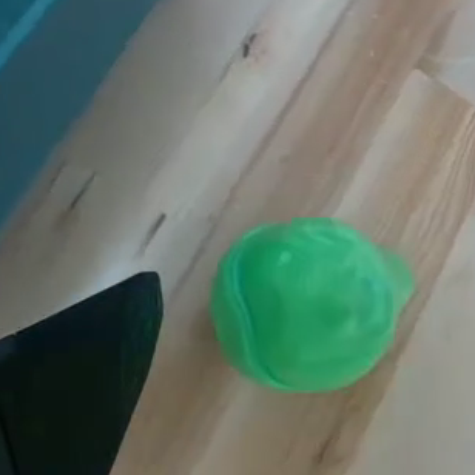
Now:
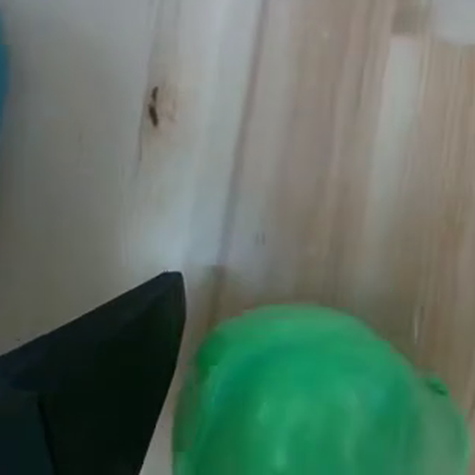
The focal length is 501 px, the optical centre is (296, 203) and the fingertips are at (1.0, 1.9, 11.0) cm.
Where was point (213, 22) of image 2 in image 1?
[307, 12]
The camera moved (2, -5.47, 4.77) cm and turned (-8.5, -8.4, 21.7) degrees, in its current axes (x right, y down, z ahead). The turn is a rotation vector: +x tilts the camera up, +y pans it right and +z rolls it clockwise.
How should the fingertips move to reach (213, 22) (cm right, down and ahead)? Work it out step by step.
Match in image 1: (307, 12)
Lens distortion: small
With the camera's turn undone = (307, 12) rotated by (8.5, 8.4, -21.7) degrees = (291, -82)
Parallax in y = -82 - 22 = -104 px
Pixels from centre = -82 - 203 = -285 px
Depth = (focal length * move down - pixels from centre * move ahead) / parallax = (501 * (-5.47) - (-285) * 4.77) / (-104) = (-2740.47 - (-1359.45)) / (-104) = -1381.02 / (-104) = 13.3 cm
Right of the camera = (x - centre x) * depth / focal length = (213 - 296) * 13.3 / 501 = -2.2 cm
Down from the camera = (y - centre y) * depth / focal length = (22 - 203) * 13.3 / 501 = -4.8 cm
From the fingertips = (right, down, depth) - fingertips = (-2.2, -4.8, 13.3) - (1.0, 1.9, 11.0) = (-3.2, -6.7, 2.3) cm
If I closed now, would that point be between the fingertips? no
